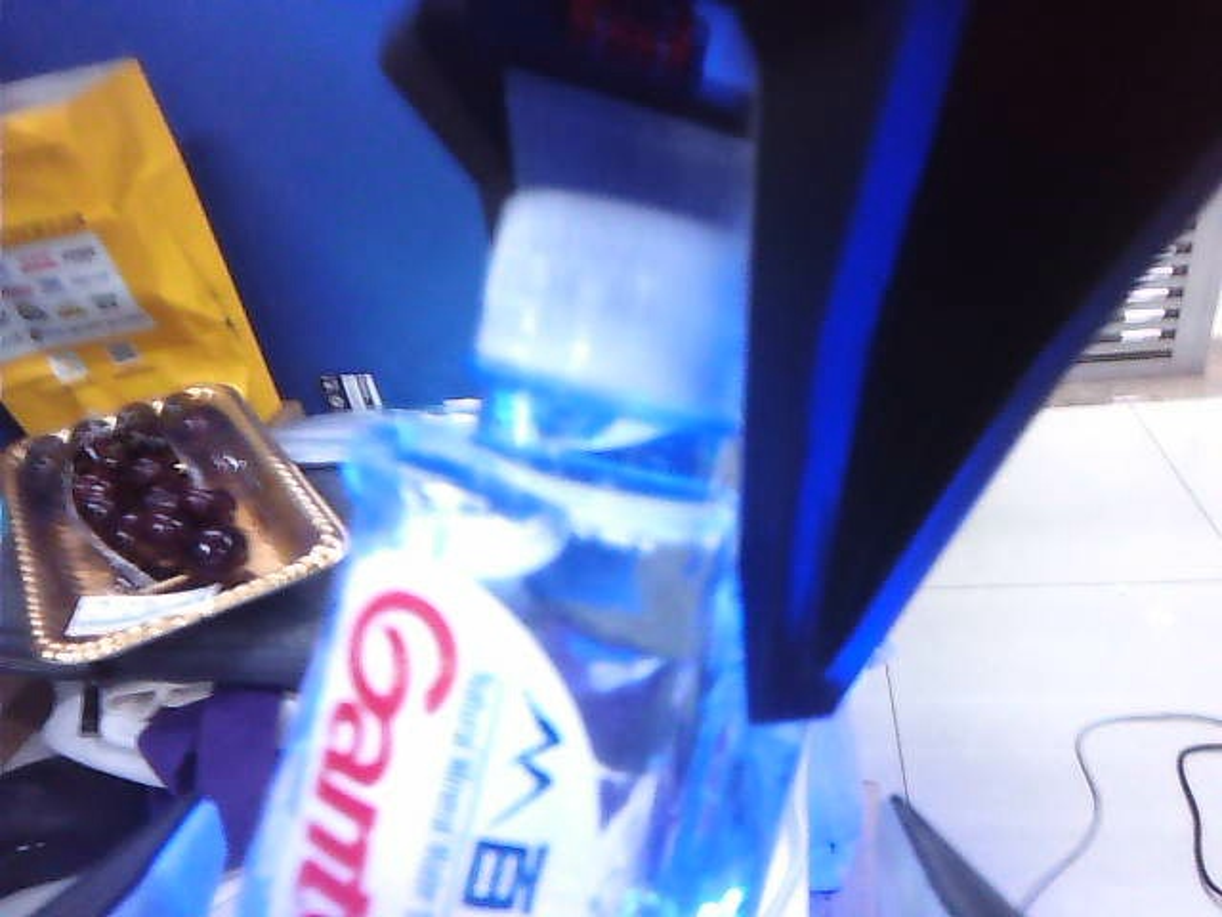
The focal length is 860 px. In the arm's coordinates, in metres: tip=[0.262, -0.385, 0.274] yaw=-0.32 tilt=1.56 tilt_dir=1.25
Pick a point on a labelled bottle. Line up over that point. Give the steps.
Labelled bottle: pixel (516, 690)
Spot straight below the gripper: (542, 808)
Offset right in the image ≈ 0.006 m, ignoring height (the point only appears left of the landing spot because of the viewpoint)
Offset up in the image ≈ -0.013 m, ignoring height (the point only appears above the landing spot because of the viewpoint)
Image right, in the arm's axes = (cos(yaw), sin(yaw)) = (cos(-0.32), sin(-0.32)) = (0.949, -0.315)
Image up, in the arm's axes = (-sin(yaw), cos(yaw)) = (0.315, 0.949)
Move = offset right * image right + offset up * image up = 0.006 * (0.949, -0.315) + (-0.013) * (0.315, 0.949) = (0.002, -0.014) m
Goal = tip + move = (0.262, -0.385) + (0.002, -0.014) = (0.264, -0.399) m
Length of the move = sqrt(0.002^2 + (-0.014)^2) = 0.014 m
Already lined up (within 0.02 m)? 0.014 < 0.02, so yes
